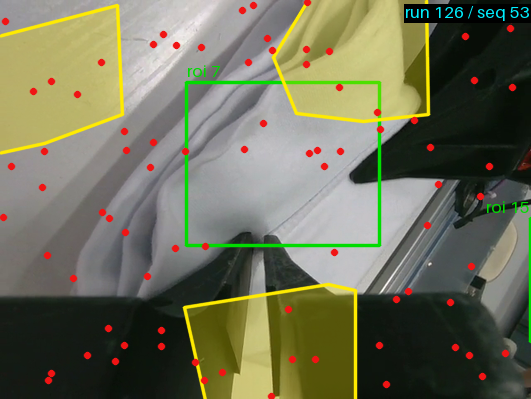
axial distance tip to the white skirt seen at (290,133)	27 mm.
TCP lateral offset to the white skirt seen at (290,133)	Right 16 mm.
